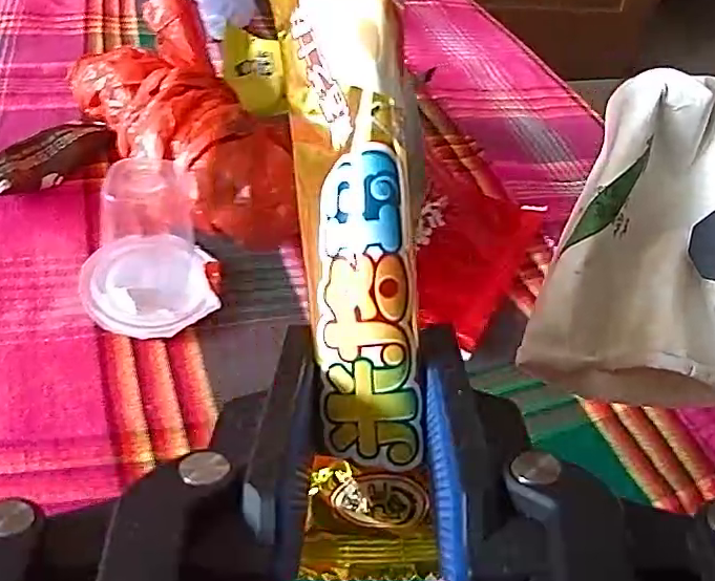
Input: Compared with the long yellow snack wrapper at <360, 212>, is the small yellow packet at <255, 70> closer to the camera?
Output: No
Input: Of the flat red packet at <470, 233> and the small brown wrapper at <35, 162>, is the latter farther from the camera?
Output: No
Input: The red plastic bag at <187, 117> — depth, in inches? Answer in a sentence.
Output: The red plastic bag at <187, 117> sits 7.8 inches from the camera.
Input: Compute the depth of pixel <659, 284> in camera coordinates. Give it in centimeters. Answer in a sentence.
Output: From the lens, pixel <659, 284> is about 15.2 centimeters away.
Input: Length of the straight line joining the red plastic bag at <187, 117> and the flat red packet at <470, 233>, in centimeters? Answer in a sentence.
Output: The segment joining the red plastic bag at <187, 117> and the flat red packet at <470, 233> has a length of 11.9 centimeters.
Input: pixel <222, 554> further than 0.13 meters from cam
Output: No
